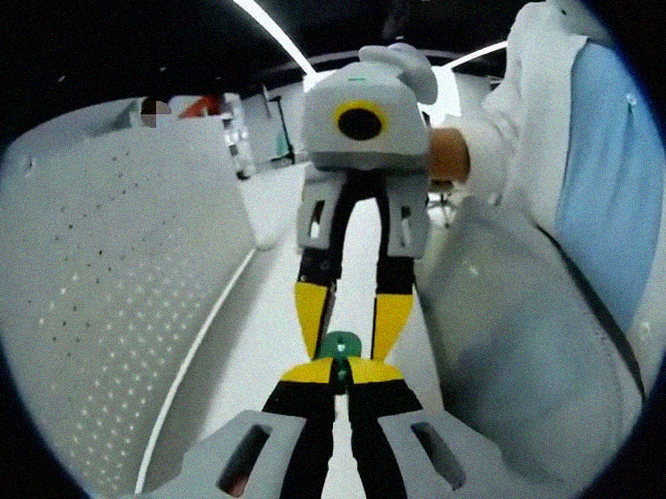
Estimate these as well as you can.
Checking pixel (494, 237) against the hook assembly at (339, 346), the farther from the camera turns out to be pixel (494, 237).
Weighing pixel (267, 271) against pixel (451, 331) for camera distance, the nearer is pixel (451, 331).
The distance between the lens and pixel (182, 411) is 0.201 m.
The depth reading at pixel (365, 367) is 0.091 m.
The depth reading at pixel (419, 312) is 0.312 m.
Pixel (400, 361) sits 0.251 m from the camera.
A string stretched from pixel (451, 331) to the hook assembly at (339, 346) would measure 0.202 m.
